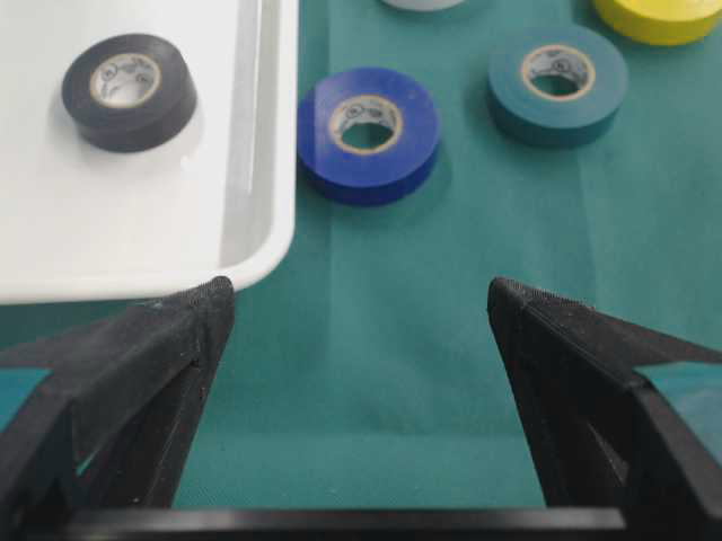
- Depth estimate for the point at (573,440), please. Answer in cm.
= 13
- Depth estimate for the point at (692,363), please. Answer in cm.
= 10
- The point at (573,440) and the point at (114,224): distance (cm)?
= 28
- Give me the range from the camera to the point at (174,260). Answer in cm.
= 35
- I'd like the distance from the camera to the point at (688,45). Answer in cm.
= 40
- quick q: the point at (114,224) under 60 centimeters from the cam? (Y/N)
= Y.
